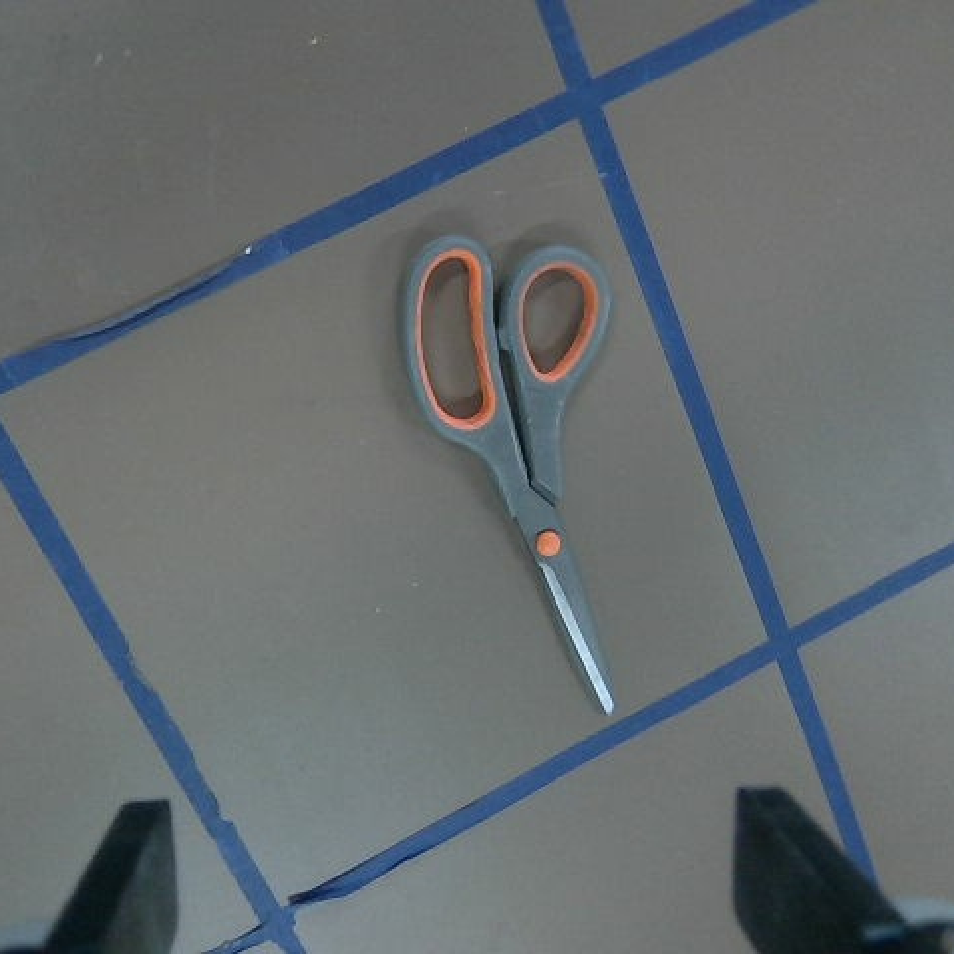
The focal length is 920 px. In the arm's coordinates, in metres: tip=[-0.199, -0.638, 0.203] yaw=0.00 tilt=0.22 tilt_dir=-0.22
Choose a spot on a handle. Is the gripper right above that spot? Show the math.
Handle: at (487, 432)
Spot straight below the gripper: (308, 562)
Offset right in the image ≈ 0.065 m
Offset up in the image ≈ 0.047 m
Image right, in the arm's axes = (cos(yaw), sin(yaw)) = (cos(0.00), sin(0.00)) = (1.000, 0.000)
Image up, in the arm's axes = (-sin(yaw), cos(yaw)) = (0.000, 1.000)
Move = offset right * image right + offset up * image up = 0.065 * (1.000, 0.000) + 0.047 * (0.000, 1.000) = (0.065, 0.047) m
Target = tip + move = (-0.199, -0.638) + (0.065, 0.047) = (-0.134, -0.591) m
Length of the move = sqrt(0.065^2 + 0.047^2) = 0.080 m
Lined up (within 0.02 m)? 0.080 >= 0.02, so no
